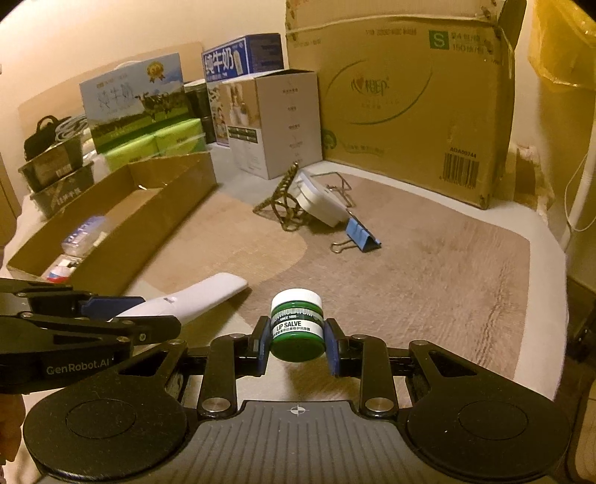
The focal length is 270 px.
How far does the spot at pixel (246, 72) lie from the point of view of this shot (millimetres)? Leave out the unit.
469
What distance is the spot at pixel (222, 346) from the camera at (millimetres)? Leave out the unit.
86
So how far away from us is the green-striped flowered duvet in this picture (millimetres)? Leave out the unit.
green-striped flowered duvet not visible
